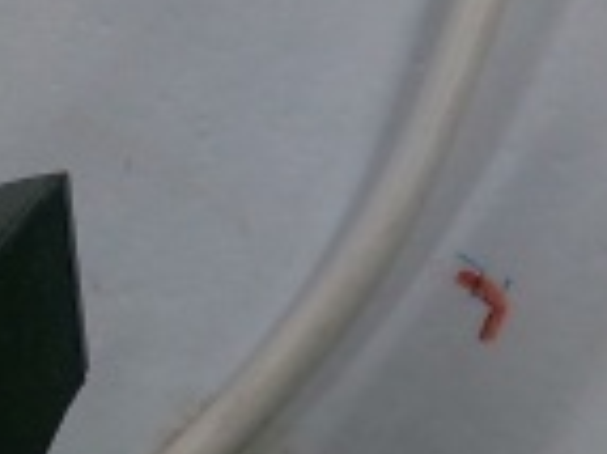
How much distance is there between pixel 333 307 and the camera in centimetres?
13.7

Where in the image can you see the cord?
(439,133)

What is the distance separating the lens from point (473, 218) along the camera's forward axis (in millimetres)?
141

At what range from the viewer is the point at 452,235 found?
0.461ft

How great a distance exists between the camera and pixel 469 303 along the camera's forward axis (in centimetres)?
14.0

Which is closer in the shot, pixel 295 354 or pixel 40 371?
pixel 40 371

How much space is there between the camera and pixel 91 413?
0.456 ft

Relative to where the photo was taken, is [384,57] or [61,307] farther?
[384,57]

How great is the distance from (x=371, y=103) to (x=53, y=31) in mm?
49

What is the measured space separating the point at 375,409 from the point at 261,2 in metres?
0.064

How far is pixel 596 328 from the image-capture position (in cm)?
14.0

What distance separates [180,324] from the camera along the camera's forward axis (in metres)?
0.140

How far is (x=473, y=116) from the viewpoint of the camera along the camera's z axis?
141 mm

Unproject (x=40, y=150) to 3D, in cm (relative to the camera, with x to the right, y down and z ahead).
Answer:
(-3.9, -1.2, 14.0)

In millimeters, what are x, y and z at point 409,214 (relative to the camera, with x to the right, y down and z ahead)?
(16, -2, 138)

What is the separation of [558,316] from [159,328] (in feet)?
0.199

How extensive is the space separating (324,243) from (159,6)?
0.044 meters
